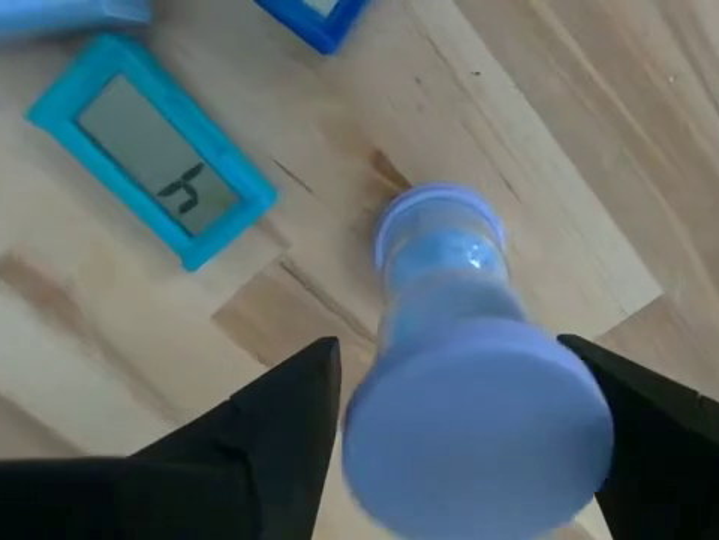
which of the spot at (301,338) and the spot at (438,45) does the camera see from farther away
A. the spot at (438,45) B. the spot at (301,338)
B. the spot at (301,338)
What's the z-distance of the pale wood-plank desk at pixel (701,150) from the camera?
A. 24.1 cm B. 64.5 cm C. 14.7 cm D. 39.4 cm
C. 14.7 cm
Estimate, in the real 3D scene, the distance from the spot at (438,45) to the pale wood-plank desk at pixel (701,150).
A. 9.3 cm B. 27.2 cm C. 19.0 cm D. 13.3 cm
A. 9.3 cm
